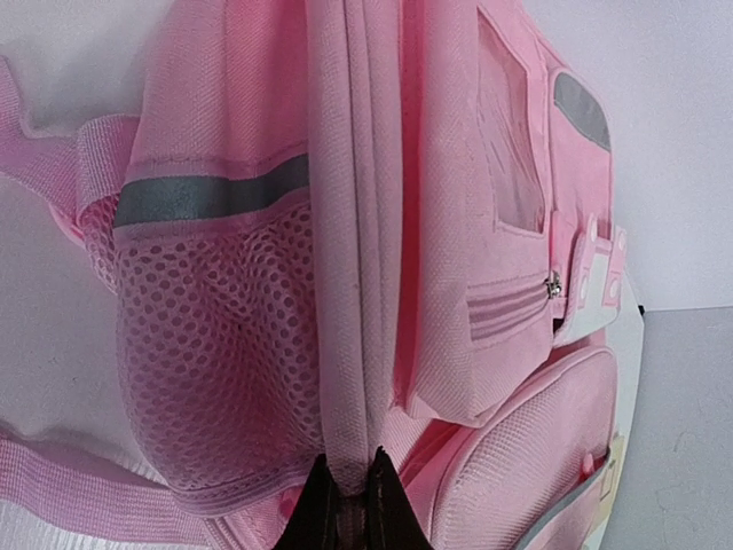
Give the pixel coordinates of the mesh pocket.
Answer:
[218,344]

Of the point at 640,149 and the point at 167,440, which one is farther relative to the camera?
the point at 640,149

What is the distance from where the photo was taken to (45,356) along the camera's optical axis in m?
0.107

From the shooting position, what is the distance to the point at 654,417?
0.612 meters

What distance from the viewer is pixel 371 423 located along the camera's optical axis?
0.077 m

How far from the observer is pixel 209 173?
0.099 m

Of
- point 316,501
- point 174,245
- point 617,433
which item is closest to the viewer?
point 316,501

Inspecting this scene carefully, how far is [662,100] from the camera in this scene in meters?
0.362

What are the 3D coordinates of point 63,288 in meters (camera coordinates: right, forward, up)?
(-0.107, 0.114, -0.007)

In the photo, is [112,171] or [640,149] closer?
[112,171]

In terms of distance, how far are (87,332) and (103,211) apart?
4.6 cm

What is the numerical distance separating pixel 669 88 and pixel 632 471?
27.58 inches

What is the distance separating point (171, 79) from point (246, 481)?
0.380ft

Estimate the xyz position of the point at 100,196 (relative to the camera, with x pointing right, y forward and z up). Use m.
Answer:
(-0.084, 0.107, 0.023)

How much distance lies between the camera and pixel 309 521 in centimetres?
6.2

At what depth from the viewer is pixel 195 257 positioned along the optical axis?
94mm

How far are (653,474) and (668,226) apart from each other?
19.26 inches

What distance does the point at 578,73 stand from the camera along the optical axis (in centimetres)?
39.5
